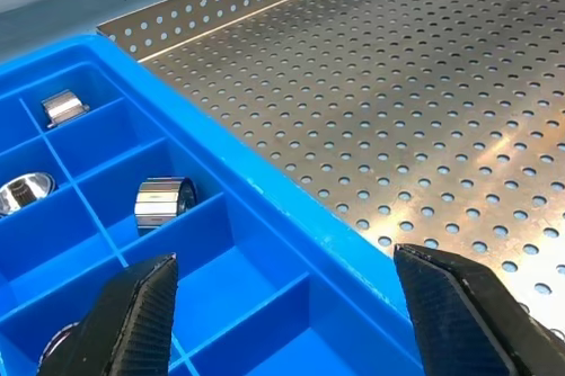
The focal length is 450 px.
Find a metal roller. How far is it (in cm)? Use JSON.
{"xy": [165, 199], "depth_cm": 20.2}
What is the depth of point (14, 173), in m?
0.248
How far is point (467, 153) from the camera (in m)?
0.253
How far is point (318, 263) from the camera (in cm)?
14.9
